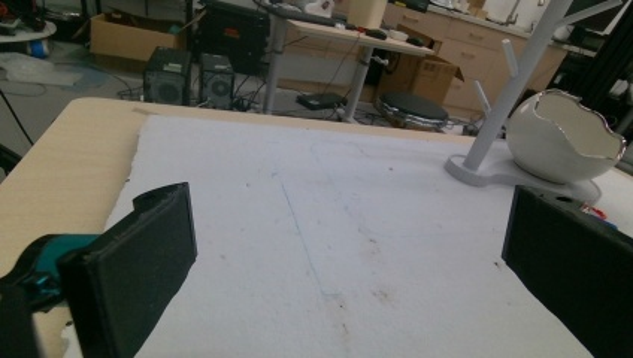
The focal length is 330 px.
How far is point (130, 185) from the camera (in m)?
0.261
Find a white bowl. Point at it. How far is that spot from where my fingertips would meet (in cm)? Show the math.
Where the fingertips would meet: pixel (344, 200), depth ≈ 11.4 cm
White bowl: pixel (566, 146), depth ≈ 39.5 cm
Ahead = object depth - fingertip depth = 39.5 - 11.4 = 28.1 cm
Right of the fingertips ≈ 29.8 cm
Down from the fingertips ≈ -4.7 cm
Total distance = √(ahead² + right² + down²) = √(28.1² + 29.8² + (-4.7)²) = 41.2 cm
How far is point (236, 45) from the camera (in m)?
2.560
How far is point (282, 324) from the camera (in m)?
0.190
